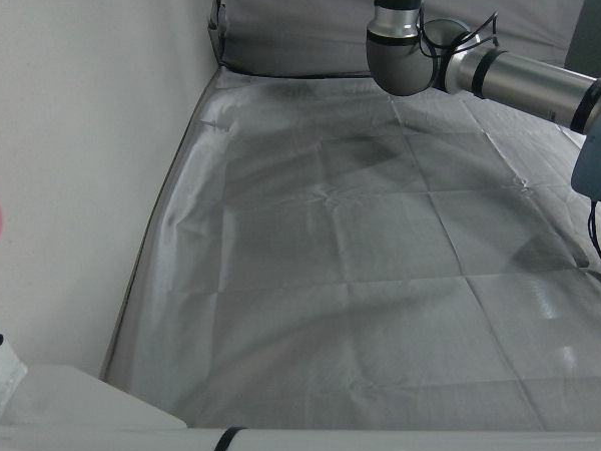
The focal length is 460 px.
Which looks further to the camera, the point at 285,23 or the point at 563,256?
the point at 285,23

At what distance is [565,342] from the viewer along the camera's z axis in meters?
0.585

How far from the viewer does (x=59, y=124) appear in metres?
0.463

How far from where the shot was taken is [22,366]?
14.80 inches

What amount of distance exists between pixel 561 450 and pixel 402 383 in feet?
0.934

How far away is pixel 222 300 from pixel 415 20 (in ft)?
1.820

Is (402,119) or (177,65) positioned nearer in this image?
(177,65)

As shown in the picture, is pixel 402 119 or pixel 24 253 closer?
pixel 24 253

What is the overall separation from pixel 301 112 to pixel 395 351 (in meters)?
0.668

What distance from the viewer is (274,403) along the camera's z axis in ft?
1.719

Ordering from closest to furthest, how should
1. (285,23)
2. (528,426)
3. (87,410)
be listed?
(87,410), (528,426), (285,23)

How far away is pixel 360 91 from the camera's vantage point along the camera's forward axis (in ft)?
3.870

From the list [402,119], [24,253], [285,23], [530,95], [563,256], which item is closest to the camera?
[24,253]

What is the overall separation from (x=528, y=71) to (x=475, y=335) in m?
0.483

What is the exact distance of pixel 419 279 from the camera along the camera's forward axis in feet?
2.211

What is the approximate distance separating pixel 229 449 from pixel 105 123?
433mm

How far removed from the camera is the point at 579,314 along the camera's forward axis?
0.621 metres

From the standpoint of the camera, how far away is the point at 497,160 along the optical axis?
92.9 centimetres

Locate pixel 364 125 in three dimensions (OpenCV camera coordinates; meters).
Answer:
(0.144, -0.225, 1.044)

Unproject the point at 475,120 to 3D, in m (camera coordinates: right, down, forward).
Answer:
(0.401, -0.240, 1.057)

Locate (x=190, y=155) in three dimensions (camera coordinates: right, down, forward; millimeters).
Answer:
(-203, -129, 861)

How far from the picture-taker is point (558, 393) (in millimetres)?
530

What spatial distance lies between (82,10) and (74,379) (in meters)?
0.388
